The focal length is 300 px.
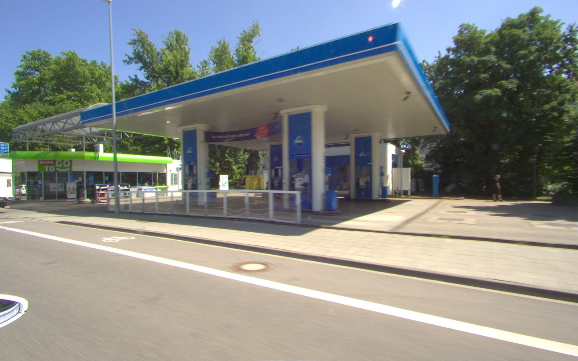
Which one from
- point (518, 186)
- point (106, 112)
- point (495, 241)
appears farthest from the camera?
point (518, 186)

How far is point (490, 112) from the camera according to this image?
77.3 feet

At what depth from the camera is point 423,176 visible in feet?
98.3

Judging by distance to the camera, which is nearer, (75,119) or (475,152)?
(75,119)

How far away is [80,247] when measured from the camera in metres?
7.56

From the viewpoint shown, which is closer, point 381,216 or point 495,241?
point 495,241

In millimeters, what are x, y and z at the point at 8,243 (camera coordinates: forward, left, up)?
(8099, 7706, -1522)

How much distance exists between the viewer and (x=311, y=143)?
13.3 metres

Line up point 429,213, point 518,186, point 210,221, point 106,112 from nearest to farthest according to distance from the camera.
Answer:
point 210,221, point 429,213, point 106,112, point 518,186

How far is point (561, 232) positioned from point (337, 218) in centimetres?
685

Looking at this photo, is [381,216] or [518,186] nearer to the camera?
[381,216]

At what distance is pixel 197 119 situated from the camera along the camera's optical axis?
15.9 meters

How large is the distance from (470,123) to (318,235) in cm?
2833

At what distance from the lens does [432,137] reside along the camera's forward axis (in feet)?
83.7

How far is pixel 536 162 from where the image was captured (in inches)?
1002

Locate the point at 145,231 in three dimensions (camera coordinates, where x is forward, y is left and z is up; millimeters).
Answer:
(9590, 4653, -1406)

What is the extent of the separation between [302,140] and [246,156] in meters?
28.6

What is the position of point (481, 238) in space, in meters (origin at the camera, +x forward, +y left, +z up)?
(7.83, -5.10, -1.32)

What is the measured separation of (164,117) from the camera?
15289mm

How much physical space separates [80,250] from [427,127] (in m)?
19.2

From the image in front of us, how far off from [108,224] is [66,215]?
631 centimetres

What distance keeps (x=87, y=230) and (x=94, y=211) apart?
6956 mm

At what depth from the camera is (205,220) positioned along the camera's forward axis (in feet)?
37.1
